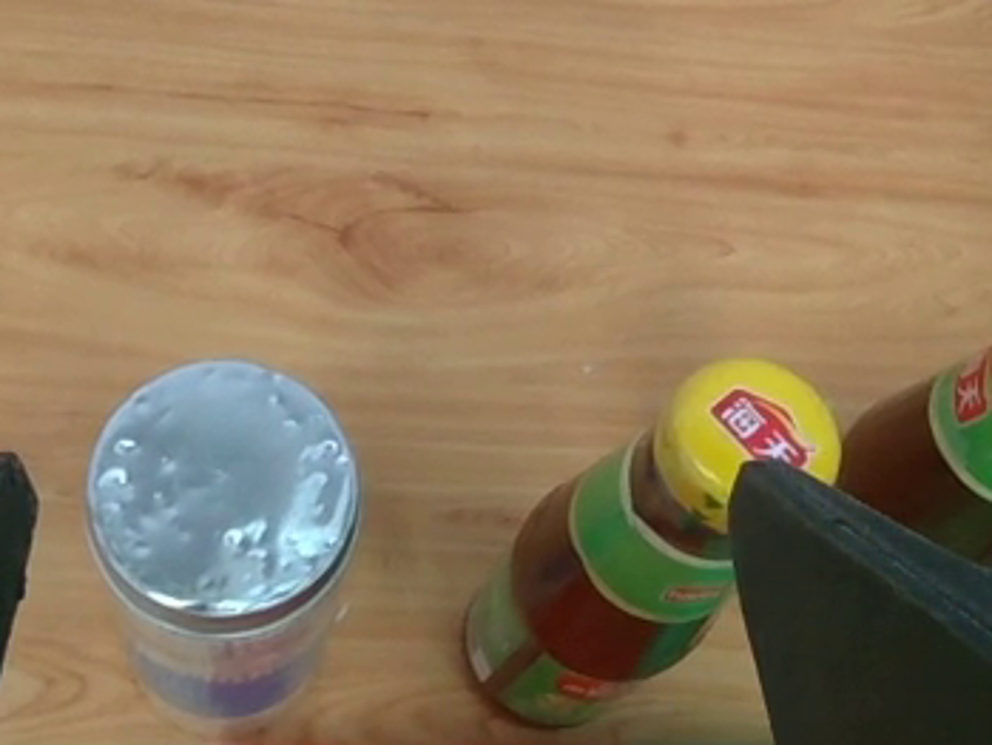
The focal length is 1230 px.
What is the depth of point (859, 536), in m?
0.11
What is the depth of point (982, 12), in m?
0.55
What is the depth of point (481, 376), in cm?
43.8
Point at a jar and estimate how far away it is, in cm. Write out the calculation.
Pixel: (223, 536)
Edge pixels: (92, 550), (353, 550)
Size in pixels = 353 - 92 = 261 px
Actual size ≈ 5.3 cm
Depth = focal length * actual size / size in pixels = 1230 * 5.3 / 261 = 25.0 cm
